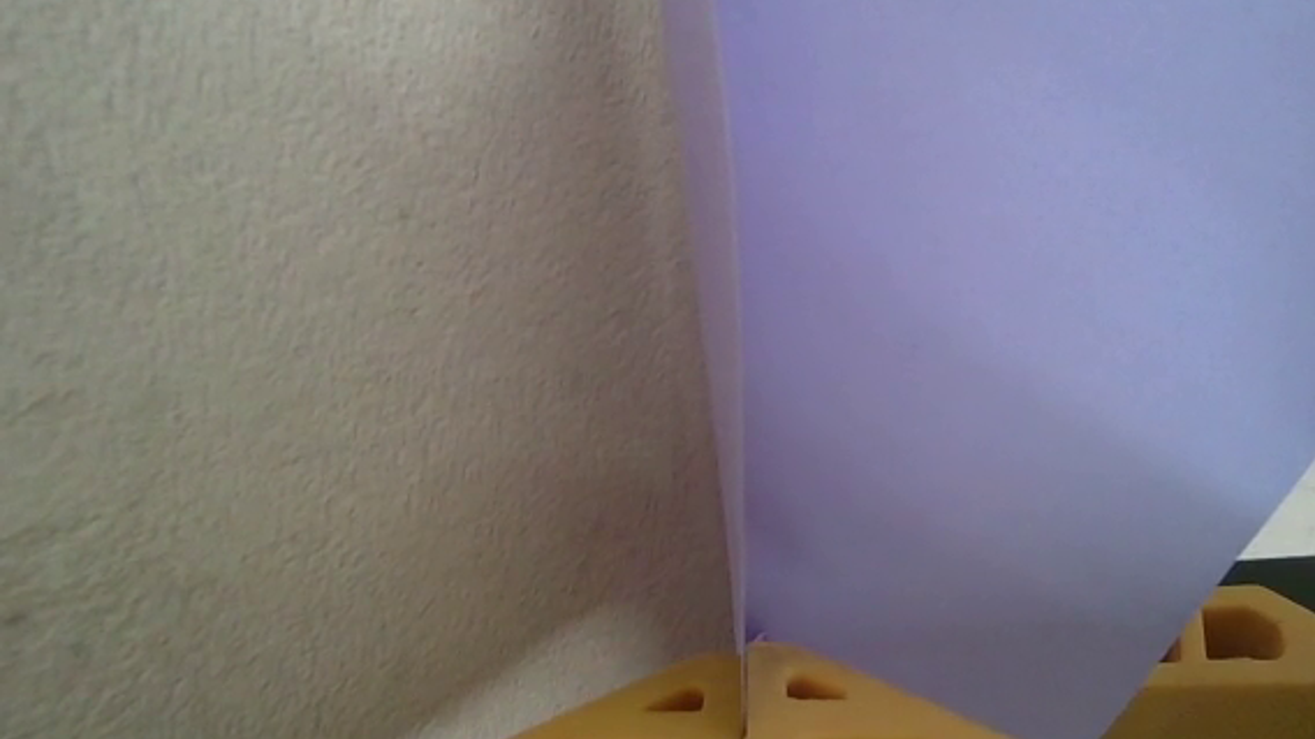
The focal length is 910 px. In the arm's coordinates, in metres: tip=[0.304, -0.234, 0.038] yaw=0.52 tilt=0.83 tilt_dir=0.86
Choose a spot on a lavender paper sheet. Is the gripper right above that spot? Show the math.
Lavender paper sheet: pixel (1093, 137)
Spot straight below the gripper: (607, 613)
Gap right in the image ≈ 0.064 m
Gap up in the image ≈ 0.057 m
Image right, in the arm's axes = (cos(yaw), sin(yaw)) = (cos(0.52), sin(0.52)) = (0.868, 0.497)
Image up, in the arm's axes = (-sin(yaw), cos(yaw)) = (-0.497, 0.868)
Move = gap right × image right + gap up × image up = 0.064 × (0.868, 0.497) + 0.057 × (-0.497, 0.868) = (0.027, 0.081) m
Target = tip + move = (0.304, -0.234) + (0.027, 0.081) = (0.331, -0.153) m
Length of the move = √(0.027² + 0.081²) = 0.085 m
Lined up (within 0.02 m)? 0.085 ≥ 0.02, so no
